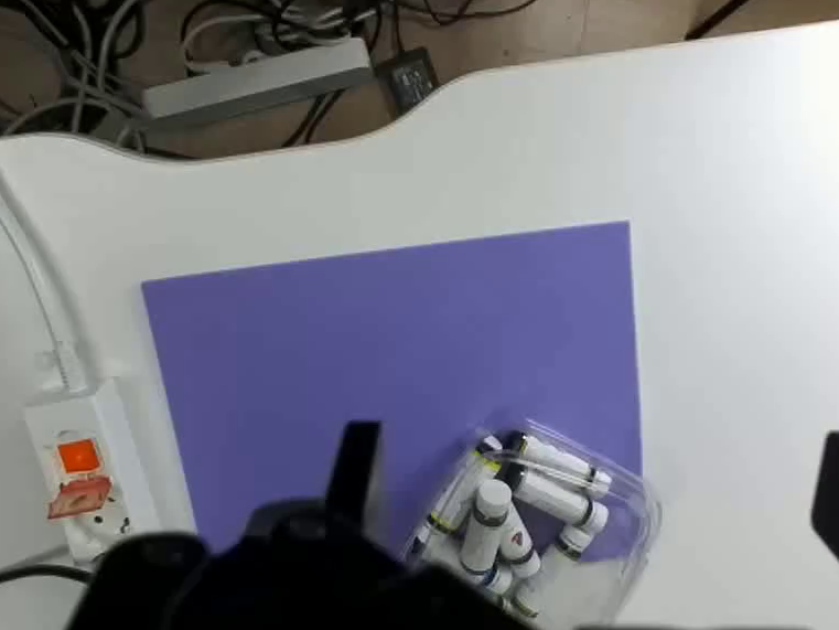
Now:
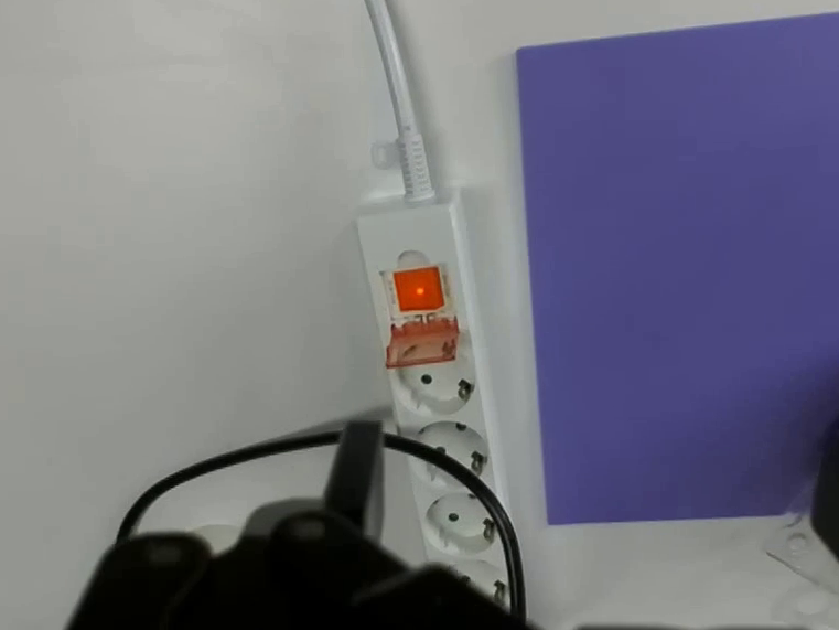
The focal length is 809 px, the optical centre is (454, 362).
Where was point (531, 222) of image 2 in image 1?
[171, 397]
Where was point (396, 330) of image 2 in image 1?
[64, 487]
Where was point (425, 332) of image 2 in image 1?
[86, 487]
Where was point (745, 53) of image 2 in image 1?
[302, 281]
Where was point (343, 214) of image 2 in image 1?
[23, 400]
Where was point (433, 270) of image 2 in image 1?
[88, 442]
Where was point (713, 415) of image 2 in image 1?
hidden
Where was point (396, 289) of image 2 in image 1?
[60, 457]
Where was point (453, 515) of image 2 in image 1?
hidden
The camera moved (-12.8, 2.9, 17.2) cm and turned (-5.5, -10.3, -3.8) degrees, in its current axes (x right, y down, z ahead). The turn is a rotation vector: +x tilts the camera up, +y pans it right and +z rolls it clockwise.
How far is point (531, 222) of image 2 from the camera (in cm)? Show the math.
In image 1: (171, 397)
Lens distortion: small
Without the rotation = (171, 397) rotated by (5.5, 10.3, 3.8) degrees = (327, 306)
Parallax in x = 327 - 531 = -204 px
Pixels from centre = 327 - 454 = -127 px
Depth = (focal length · move right - pixels from centre · move ahead) / parallax = (809 · (-12.8) - (-127) · 17.2) / (-204) = (-10355.2 - (-2184.4)) / (-204) = -8170.8 / (-204) = 40.1 cm
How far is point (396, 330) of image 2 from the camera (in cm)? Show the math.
In image 1: (64, 487)
Lens distortion: small
Without the rotation = (64, 487) rotated by (5.5, 10.3, 3.8) degrees = (229, 383)
Parallax in x = 229 - 396 = -167 px
Pixels from centre = 229 - 454 = -225 px
Depth = (focal length · move right - pixels from centre · move ahead) / parallax = (809 · (-12.8) - (-225) · 17.2) / (-167) = (-10355.2 - (-3870)) / (-167) = -6485.2 / (-167) = 38.8 cm
